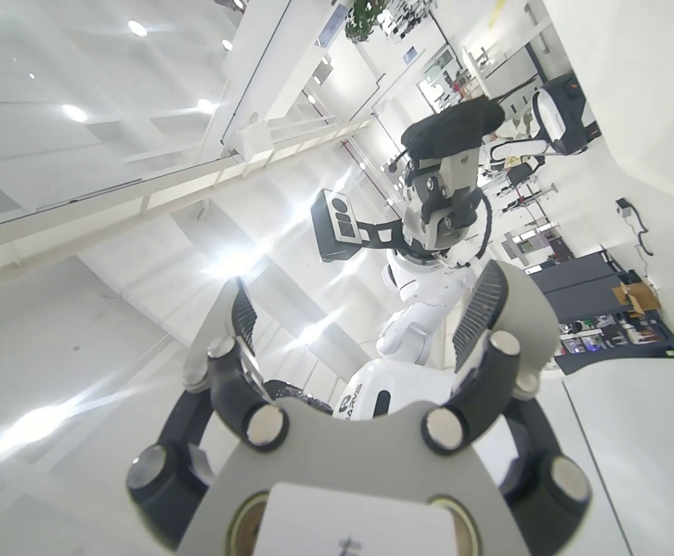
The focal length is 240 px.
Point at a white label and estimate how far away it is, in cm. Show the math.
Position in the image: (305, 520)
Edges: (263, 519), (453, 519)
Apparent size = 453 - 263 = 190 px
Actual size ≈ 3.5 cm
Distance from the camera = focal length × actual size / apparent size = 240 × 3.5 / 190 = 4.4 cm
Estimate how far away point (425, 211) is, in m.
0.193
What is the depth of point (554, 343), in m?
0.073
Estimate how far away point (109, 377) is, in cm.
342.4
